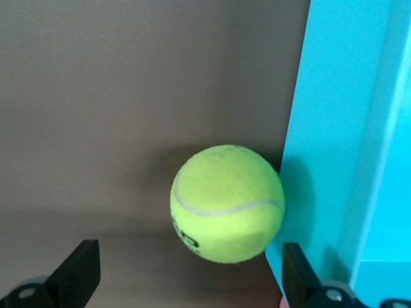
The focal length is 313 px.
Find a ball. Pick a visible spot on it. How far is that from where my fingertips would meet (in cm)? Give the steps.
Where the fingertips would meet: at (193, 249), depth ≈ 16.4 cm
Ball: at (228, 202), depth ≈ 15.7 cm
Ahead = object depth - fingertip depth = 15.7 - 16.4 = -0.7 cm
Right of the fingertips ≈ 1.8 cm
Down from the fingertips ≈ -2.6 cm
Straight-line distance = √(ahead² + right² + down²) = √((-0.7)² + 1.8² + (-2.6)²) = 3.2 cm
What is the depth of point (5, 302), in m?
0.102
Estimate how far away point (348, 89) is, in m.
0.149
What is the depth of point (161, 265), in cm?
21.9
